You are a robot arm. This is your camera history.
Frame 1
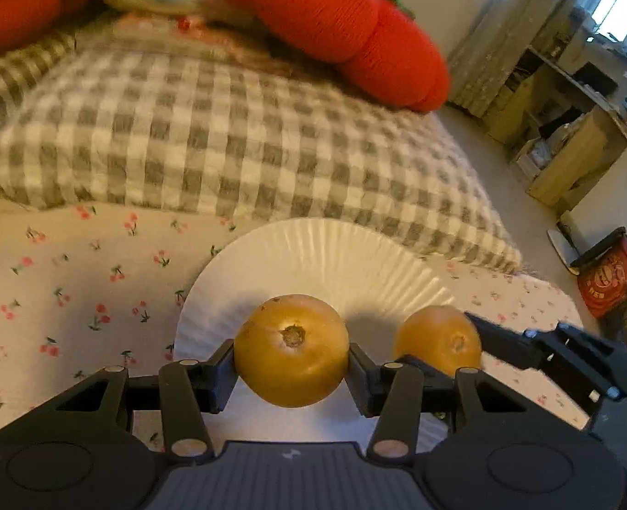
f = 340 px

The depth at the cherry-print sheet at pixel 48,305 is 17.4 centimetres.
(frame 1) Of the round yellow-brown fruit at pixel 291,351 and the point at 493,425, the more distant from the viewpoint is the round yellow-brown fruit at pixel 291,351.
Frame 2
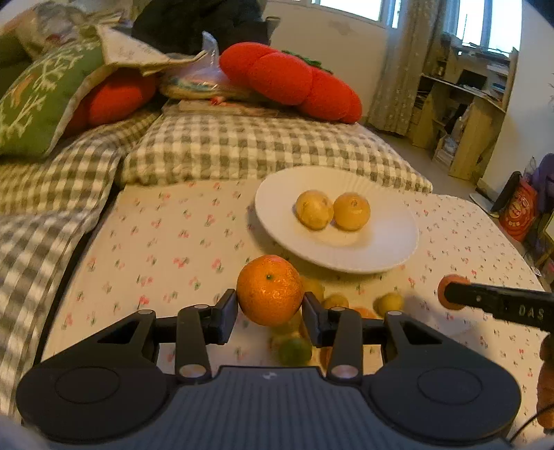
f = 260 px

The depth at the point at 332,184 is 37.3 centimetres.
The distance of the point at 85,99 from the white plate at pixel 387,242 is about 58.3 centimetres.
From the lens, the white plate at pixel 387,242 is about 29.3 centimetres away.
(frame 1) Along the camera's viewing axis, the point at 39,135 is 18.3 centimetres out.
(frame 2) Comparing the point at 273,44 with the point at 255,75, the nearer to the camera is the point at 255,75.
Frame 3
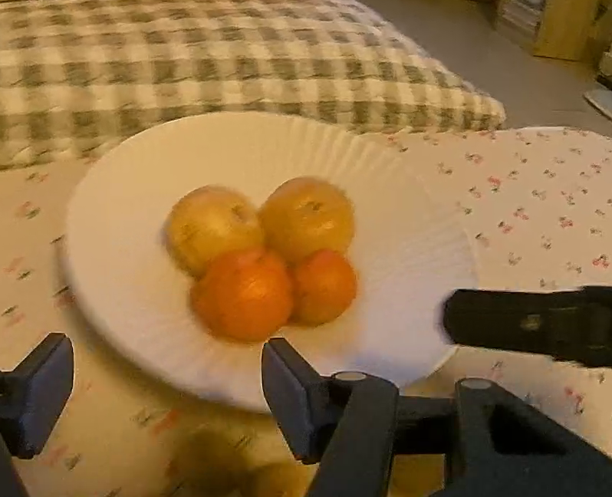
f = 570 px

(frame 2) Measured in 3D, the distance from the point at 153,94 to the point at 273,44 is 181.6 centimetres.
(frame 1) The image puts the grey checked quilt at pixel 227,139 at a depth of 24.7 centimetres.
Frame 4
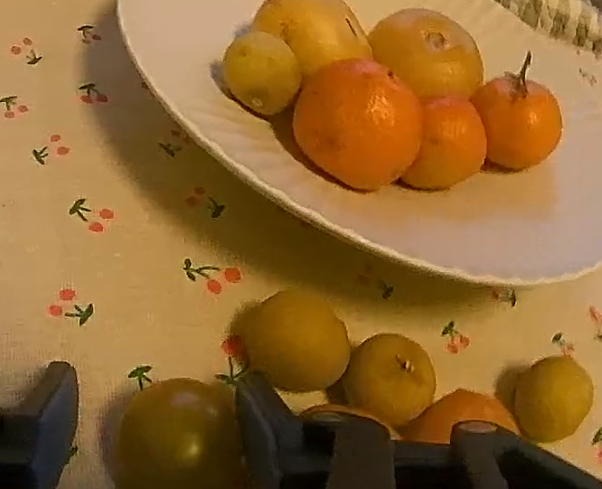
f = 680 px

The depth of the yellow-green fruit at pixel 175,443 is 14.2 centimetres.
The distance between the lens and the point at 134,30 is 19.5 centimetres.
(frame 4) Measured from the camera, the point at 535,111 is 24.1 centimetres away.
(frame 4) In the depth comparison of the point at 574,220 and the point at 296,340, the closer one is the point at 296,340.
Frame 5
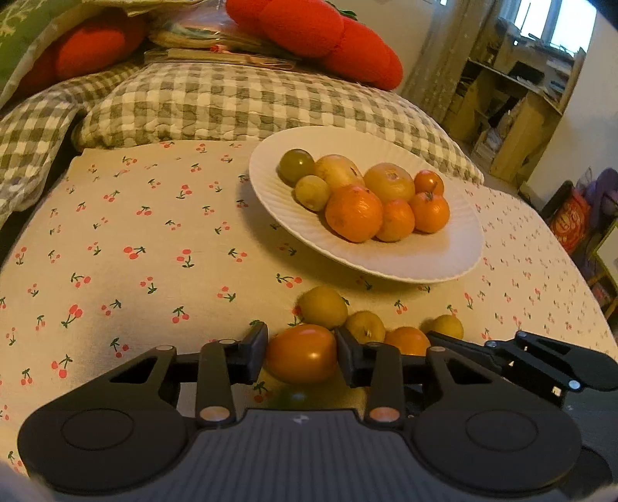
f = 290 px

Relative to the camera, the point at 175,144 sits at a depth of 27.7 centimetres.
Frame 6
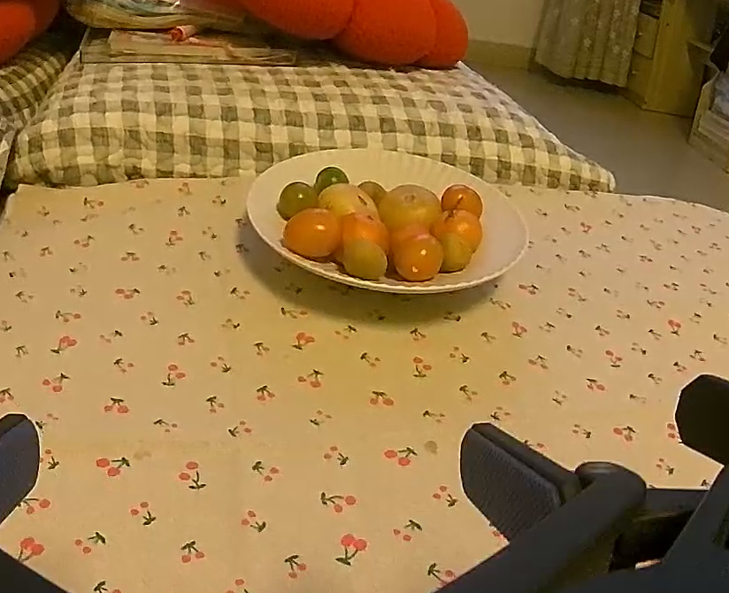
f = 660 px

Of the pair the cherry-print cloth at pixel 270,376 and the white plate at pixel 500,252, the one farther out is the white plate.
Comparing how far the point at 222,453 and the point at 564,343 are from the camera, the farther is the point at 564,343.
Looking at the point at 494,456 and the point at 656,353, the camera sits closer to the point at 494,456.
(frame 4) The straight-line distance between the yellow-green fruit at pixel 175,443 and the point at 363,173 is 10.3 centimetres.
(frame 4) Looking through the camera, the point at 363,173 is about 20.7 centimetres away.
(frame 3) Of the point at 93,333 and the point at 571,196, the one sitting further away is the point at 571,196.
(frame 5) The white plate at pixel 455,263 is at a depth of 19.0 centimetres.
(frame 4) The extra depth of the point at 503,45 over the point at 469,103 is 6.5 centimetres.
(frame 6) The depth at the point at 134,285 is 43.9 centimetres.
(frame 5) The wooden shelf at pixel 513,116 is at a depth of 125.2 centimetres.
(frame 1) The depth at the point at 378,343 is 24.0 centimetres.
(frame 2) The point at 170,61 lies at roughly 42.8 centimetres from the camera.
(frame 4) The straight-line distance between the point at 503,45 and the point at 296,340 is 20.2 centimetres.
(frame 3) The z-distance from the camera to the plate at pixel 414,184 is 33.7 centimetres.
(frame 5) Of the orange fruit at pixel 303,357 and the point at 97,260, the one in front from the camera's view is the orange fruit at pixel 303,357.
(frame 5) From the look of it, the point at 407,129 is 35.4 centimetres from the camera.
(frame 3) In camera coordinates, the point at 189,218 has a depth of 26.9 centimetres.
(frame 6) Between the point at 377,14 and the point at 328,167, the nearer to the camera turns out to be the point at 328,167.
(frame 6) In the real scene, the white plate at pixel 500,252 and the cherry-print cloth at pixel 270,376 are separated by 19.3 centimetres, point to point.
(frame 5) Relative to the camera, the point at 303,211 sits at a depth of 21.1 centimetres.
